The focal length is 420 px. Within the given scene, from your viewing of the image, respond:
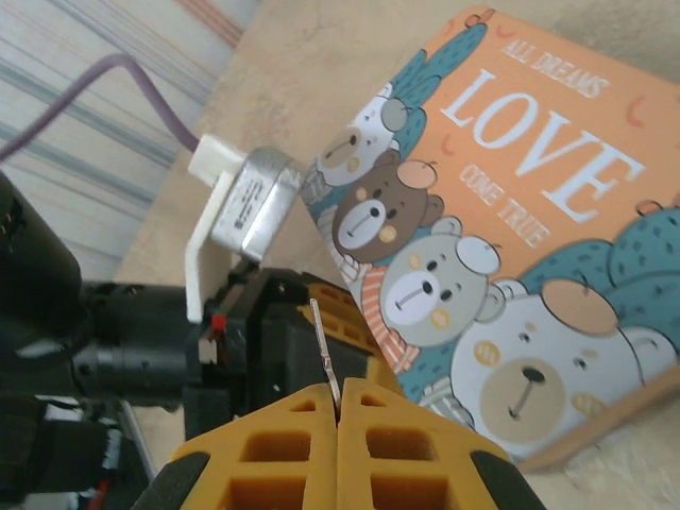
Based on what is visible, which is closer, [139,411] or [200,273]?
[200,273]

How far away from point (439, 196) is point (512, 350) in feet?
0.225

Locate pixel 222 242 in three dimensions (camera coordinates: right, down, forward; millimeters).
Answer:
(-49, -4, 169)

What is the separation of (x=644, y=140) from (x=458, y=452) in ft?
0.378

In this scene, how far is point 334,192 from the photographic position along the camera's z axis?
0.215m

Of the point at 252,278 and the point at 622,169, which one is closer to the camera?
the point at 622,169

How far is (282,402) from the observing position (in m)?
0.082

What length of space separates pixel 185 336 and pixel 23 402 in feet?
0.959

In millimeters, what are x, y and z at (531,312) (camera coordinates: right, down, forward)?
(59, 18, 129)

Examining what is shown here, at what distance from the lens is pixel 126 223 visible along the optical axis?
2.144 feet

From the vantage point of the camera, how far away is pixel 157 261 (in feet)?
1.725

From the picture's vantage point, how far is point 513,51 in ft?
0.557

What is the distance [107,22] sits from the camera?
1.847 ft

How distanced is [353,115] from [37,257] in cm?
26.6

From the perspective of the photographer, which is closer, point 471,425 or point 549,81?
point 471,425

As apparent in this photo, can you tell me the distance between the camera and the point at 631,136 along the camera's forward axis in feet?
0.417

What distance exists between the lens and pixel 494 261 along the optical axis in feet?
0.469
